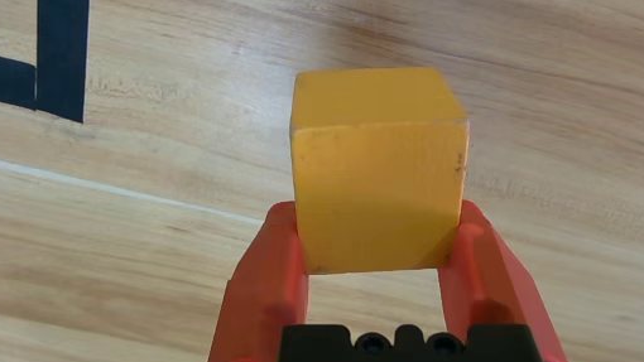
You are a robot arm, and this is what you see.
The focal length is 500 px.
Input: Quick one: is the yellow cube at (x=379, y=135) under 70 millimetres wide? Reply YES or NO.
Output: YES
